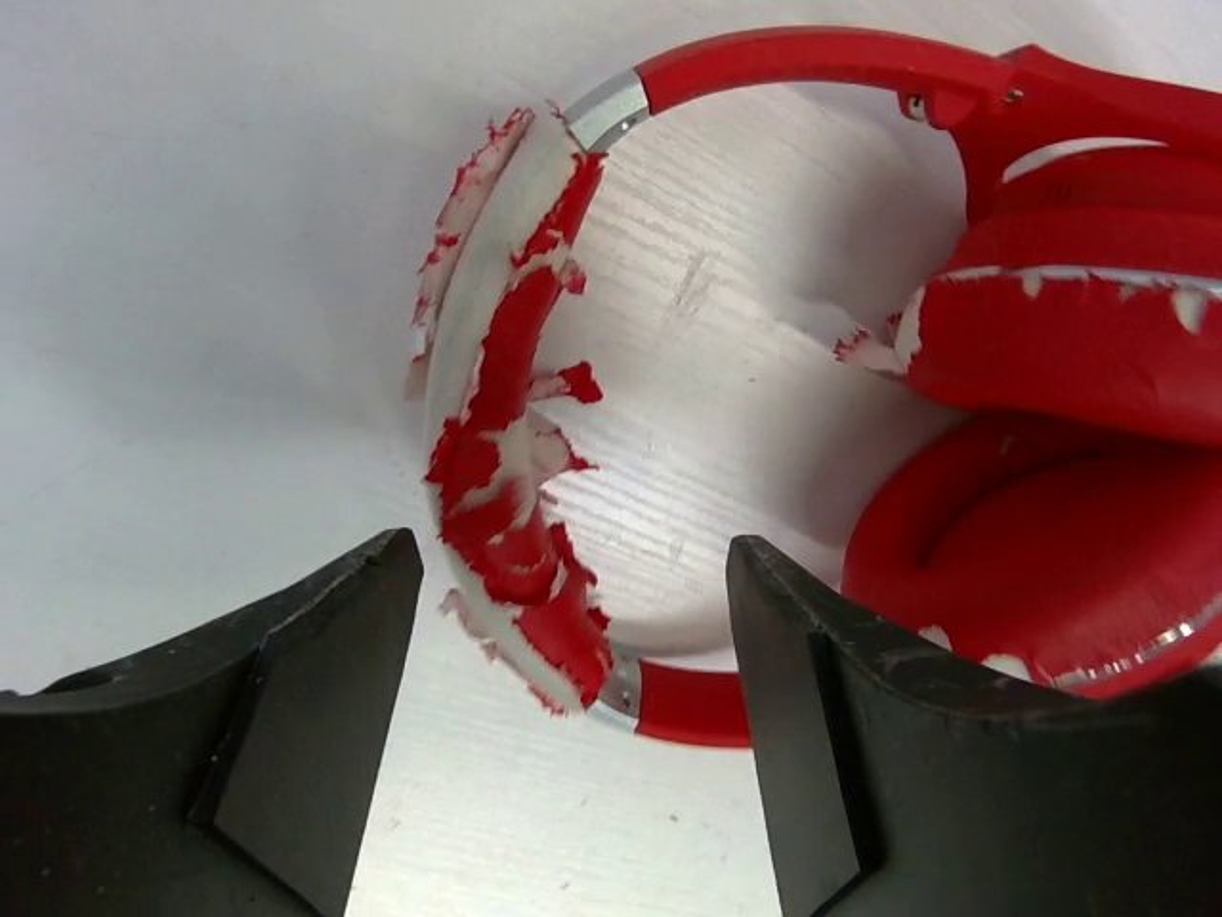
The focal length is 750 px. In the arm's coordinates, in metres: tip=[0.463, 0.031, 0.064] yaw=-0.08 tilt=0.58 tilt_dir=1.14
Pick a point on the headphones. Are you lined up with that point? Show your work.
Headphones: at (1045, 543)
Spot straight below the gripper: (556, 518)
Gap right in the image ≈ 0.097 m
Gap up in the image ≈ -0.002 m
Image right, in the arm's axes = (cos(yaw), sin(yaw)) = (cos(-0.08), sin(-0.08)) = (0.997, -0.080)
Image up, in the arm's axes = (-sin(yaw), cos(yaw)) = (0.080, 0.997)
Move = gap right × image right + gap up × image up = 0.097 × (0.997, -0.080) + (-0.002) × (0.080, 0.997) = (0.097, -0.010) m
Target = tip + move = (0.463, 0.031) + (0.097, -0.010) = (0.560, 0.021) m
Length of the move = √(0.097² + (-0.010)²) = 0.098 m
Lined up (within 0.02 m)? 0.098 ≥ 0.02, so no
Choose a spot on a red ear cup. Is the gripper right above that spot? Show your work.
Red ear cup: at (1072, 306)
Spot straight below the gripper: (556, 518)
Gap right in the image ≈ 0.084 m
Gap up in the image ≈ 0.048 m
Image right, in the arm's axes = (cos(yaw), sin(yaw)) = (cos(-0.08), sin(-0.08)) = (0.997, -0.080)
Image up, in the arm's axes = (-sin(yaw), cos(yaw)) = (0.080, 0.997)
Move = gap right × image right + gap up × image up = 0.084 × (0.997, -0.080) + 0.048 × (0.080, 0.997) = (0.088, 0.041) m
Target = tip + move = (0.463, 0.031) + (0.088, 0.041) = (0.551, 0.072) m
Length of the move = √(0.088² + 0.041²) = 0.097 m
Lined up (within 0.02 m)? 0.097 ≥ 0.02, so no
